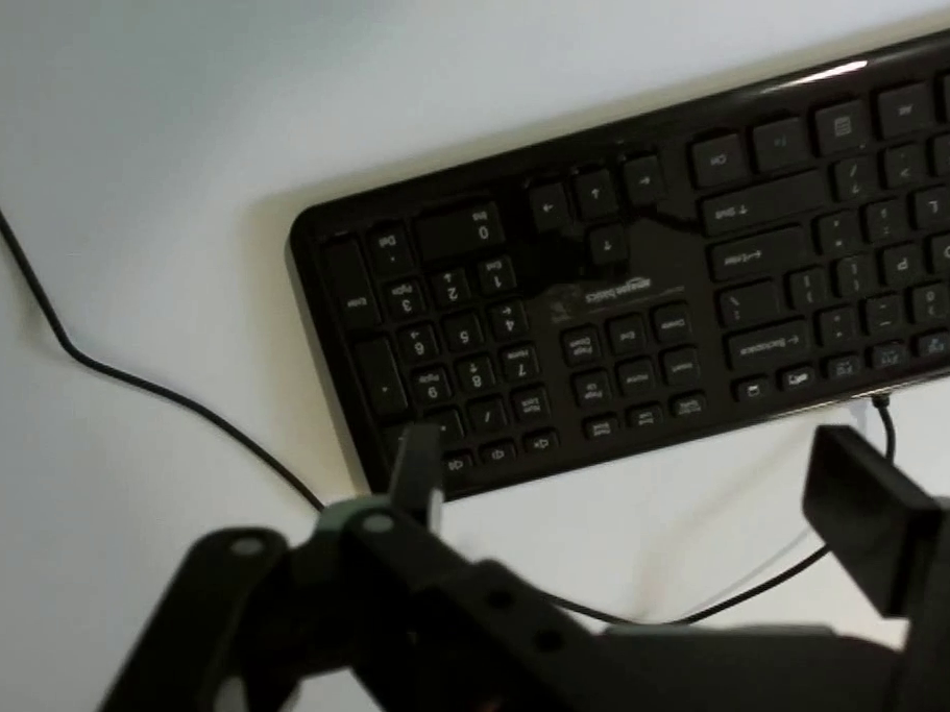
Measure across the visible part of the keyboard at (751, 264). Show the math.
Real span ≈ 13.3 cm
Edge pixels: (707, 98), (790, 411)
Span in pixels = √((790 − 707)² + (411 − 98)²) = 324 px
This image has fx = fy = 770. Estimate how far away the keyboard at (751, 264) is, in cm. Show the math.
Distance = focal length × real span ÷ span in pixels = 770 × 13.3 ÷ 324 = 31.6 cm
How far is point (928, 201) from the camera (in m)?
0.298
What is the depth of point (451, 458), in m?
0.326
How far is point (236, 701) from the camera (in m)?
0.088
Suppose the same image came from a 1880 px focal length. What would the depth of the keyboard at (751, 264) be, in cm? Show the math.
Distance = focal length × real span ÷ span in pixels = 1880 × 13.3 ÷ 324 = 77.2 cm
